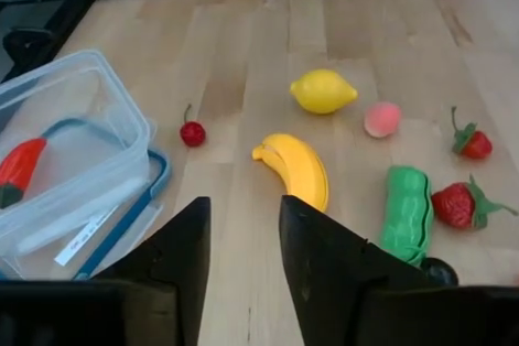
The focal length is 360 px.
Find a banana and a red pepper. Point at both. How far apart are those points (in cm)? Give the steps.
Banana: at (283, 152), depth ≈ 30.2 cm
Red pepper: at (11, 176), depth ≈ 32.3 cm
Gap across the image ≈ 24.4 cm
Depth gap = 32.3 - 30.2 = 2.1 cm
Distance = √(gap across the image² + depth gap²) = √(24.4² + 2.1²) = 24.5 cm
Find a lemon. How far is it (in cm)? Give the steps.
Position in the image: (320, 90)
Edge pixels: (302, 105), (342, 78)
Span in the image = √((342 - 302)² + (105 - 78)²) = 48 px
Physical span ≈ 4.5 cm
Distance from the camera = focal length × physical span / span in the image = 360 × 4.5 / 48 = 33.8 cm
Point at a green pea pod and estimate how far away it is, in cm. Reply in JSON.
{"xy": [408, 204], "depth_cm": 25.7}
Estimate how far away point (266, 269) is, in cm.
26.7
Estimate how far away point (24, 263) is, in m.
0.293
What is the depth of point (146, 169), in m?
0.305
